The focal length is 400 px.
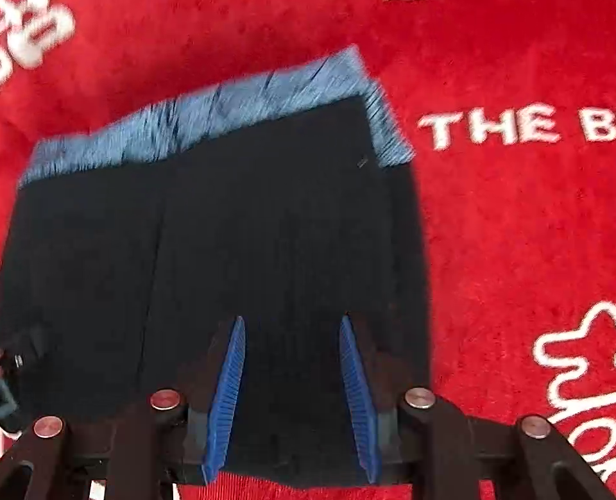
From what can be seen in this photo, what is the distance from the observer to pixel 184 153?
20.2 centimetres

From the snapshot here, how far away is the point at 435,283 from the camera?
0.21 metres

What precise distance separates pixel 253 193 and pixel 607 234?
0.20m

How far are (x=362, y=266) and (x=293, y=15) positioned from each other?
16.6 cm

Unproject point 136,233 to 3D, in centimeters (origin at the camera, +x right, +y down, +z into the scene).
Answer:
(-9.1, -0.8, 19.8)

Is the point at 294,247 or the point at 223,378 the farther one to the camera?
the point at 294,247

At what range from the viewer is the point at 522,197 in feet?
0.68

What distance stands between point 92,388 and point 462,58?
303mm

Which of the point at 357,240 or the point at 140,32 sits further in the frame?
the point at 140,32

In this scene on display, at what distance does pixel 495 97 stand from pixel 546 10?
7.4 cm

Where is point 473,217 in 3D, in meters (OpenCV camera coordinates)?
(0.095, -0.017, 0.213)

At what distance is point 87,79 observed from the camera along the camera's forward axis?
256mm

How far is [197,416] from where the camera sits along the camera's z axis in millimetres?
76

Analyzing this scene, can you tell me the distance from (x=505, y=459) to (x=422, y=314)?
0.09 metres

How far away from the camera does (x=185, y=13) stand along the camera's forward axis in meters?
0.21

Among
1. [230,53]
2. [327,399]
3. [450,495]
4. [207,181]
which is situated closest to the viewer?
[450,495]

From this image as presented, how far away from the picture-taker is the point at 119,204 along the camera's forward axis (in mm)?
206

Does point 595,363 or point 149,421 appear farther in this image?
point 595,363

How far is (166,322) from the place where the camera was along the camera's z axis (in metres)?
0.18

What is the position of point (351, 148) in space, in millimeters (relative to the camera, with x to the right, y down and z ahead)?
(20, -45, 172)

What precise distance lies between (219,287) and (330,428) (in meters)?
0.08

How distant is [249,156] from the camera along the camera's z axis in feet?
0.61

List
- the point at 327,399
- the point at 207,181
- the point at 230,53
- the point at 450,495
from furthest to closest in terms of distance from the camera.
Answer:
1. the point at 230,53
2. the point at 207,181
3. the point at 327,399
4. the point at 450,495
